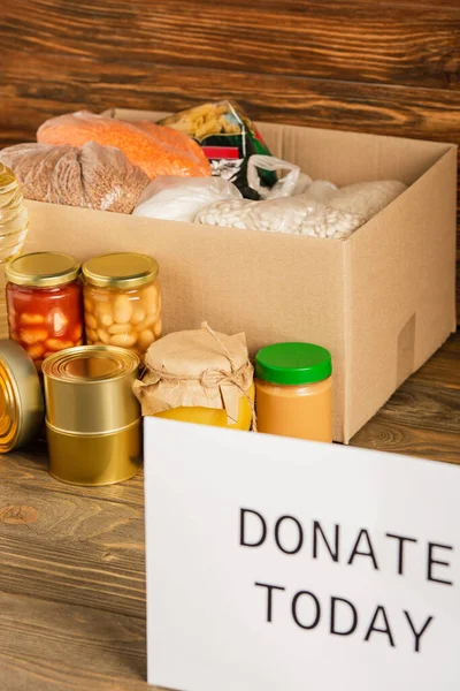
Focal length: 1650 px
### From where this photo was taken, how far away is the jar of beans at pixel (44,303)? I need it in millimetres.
Roughly 1521 mm.

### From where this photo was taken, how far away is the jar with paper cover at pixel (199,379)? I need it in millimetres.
Roughly 1426 mm.

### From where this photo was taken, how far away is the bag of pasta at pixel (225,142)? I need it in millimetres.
Roughly 1727 mm.

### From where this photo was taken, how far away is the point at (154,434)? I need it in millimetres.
Roughly 1170 mm.

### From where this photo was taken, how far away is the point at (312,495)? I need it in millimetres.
Roughly 1141 mm.

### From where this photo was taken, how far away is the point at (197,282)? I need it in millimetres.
Roughly 1539 mm.

